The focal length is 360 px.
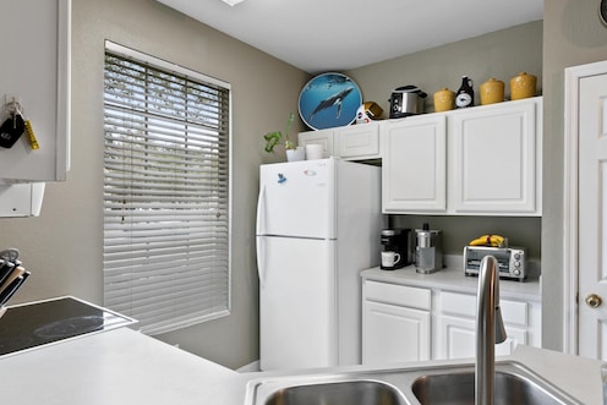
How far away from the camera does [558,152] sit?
179 cm

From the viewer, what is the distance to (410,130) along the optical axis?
2.71 meters

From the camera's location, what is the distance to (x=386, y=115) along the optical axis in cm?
320

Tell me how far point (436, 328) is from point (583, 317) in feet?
2.80

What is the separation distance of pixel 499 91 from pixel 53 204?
110 inches

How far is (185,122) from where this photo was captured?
8.56 feet

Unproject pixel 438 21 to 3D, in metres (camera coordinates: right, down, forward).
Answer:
(0.97, -1.29, 2.51)

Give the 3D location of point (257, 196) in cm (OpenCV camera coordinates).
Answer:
(-36, -5, 305)

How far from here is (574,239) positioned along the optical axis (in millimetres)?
1704

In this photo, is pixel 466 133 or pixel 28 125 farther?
pixel 466 133

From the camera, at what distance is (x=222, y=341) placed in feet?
9.13

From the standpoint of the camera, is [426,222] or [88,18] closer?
[88,18]

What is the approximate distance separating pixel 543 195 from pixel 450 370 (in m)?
1.40

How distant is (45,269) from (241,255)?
125cm

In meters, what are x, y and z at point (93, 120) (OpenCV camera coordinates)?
(-1.17, -0.46, 2.17)

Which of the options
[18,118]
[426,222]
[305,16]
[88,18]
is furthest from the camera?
[426,222]

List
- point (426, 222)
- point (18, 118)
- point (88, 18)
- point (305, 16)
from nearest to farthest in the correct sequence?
point (18, 118) < point (88, 18) < point (305, 16) < point (426, 222)

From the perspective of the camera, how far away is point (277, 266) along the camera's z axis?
9.17 ft

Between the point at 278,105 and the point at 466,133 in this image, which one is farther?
the point at 278,105

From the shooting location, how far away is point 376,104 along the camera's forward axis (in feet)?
10.4

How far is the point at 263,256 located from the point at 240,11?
5.71 feet

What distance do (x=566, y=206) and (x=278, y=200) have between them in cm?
186

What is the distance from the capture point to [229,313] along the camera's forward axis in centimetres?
282
